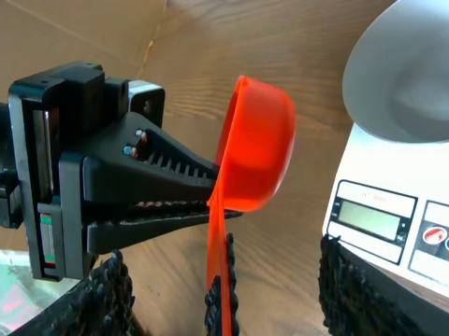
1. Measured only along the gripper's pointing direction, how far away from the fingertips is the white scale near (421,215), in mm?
122 mm forward.
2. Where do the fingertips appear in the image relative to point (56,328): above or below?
In the image, the fingertips are above point (56,328).
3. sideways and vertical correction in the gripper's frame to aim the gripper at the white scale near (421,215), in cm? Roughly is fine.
Go 16 cm right and 6 cm down.
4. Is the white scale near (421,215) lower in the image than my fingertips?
No.
